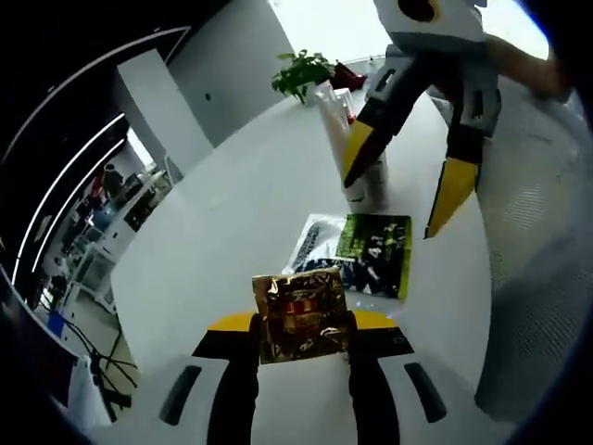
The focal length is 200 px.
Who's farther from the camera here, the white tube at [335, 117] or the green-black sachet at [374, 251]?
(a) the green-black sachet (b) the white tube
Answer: (a) the green-black sachet
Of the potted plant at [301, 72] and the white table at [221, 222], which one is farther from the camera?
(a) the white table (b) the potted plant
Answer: (b) the potted plant
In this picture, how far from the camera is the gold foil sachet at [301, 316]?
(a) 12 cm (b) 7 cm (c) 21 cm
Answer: (a) 12 cm
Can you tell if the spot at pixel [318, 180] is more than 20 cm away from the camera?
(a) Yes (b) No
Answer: (a) Yes
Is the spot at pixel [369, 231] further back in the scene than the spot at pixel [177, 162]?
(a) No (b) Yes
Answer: (a) No
